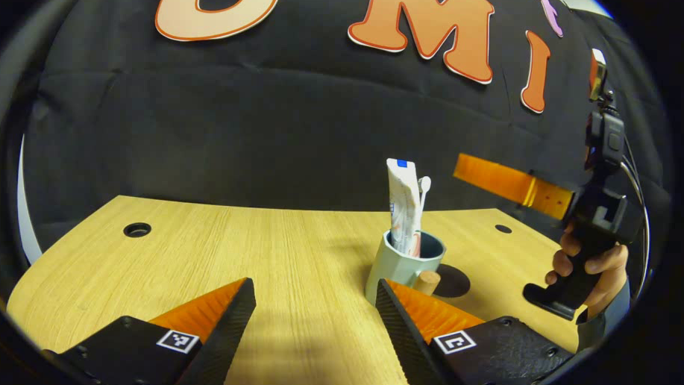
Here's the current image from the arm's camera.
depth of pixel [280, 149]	47.4 cm.
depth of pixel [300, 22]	34.5 cm.
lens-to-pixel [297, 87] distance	41.6 cm.
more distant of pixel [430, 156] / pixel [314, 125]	Pixel [430, 156].
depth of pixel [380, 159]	53.7 cm.
